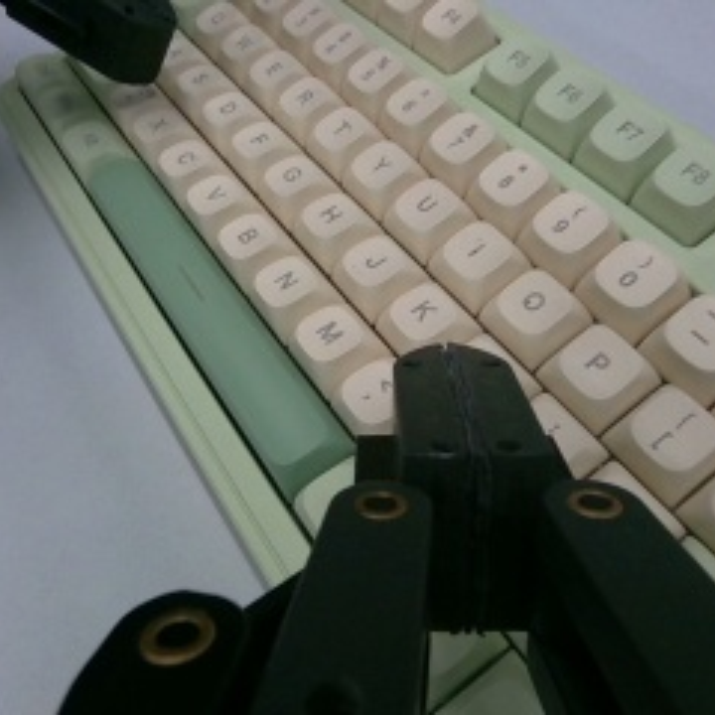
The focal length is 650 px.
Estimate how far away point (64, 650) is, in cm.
14.4
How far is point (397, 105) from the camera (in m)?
0.173
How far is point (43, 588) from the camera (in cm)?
15.2
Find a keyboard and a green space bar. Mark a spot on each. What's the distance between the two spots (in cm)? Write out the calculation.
Keyboard: pixel (379, 186), depth ≈ 16.3 cm
Green space bar: pixel (281, 415), depth ≈ 13.6 cm
Offset in the image plane ≈ 5.9 cm
Depth offset = 16.3 − 13.6 = 2.7 cm
Straight-line distance = √(offset in the image plane² + depth offset²) = √(5.9² + 2.7²) = 6.5 cm
